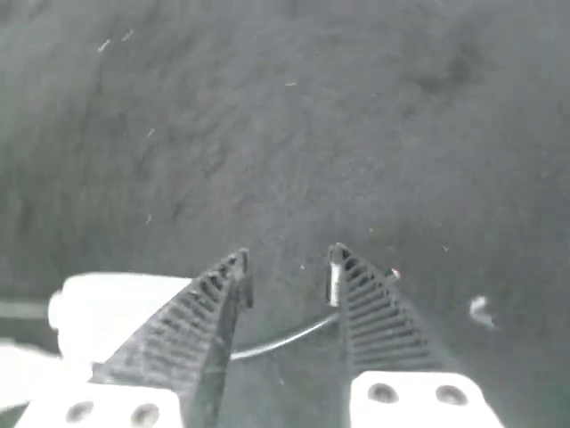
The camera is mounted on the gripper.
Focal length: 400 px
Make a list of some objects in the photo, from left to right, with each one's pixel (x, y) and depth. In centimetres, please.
- white cable: [19, 310]; 16.6 cm
- white plastic bottle: [93, 314]; 15.7 cm
- small white scrap: [478, 313]; 16.6 cm

